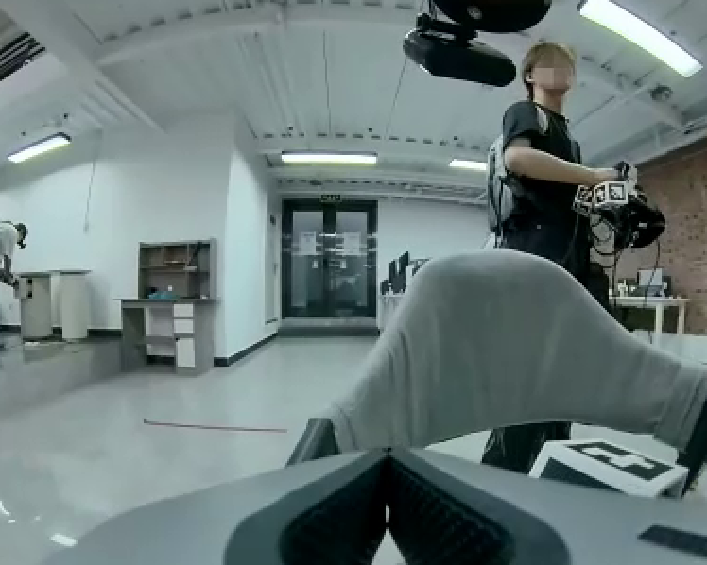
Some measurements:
Do you have the backrest in sight? Return a boolean.
true
ok so the surface at (333, 89) and the surface at (314, 265), which one is further away from the camera in this shot
the surface at (314, 265)
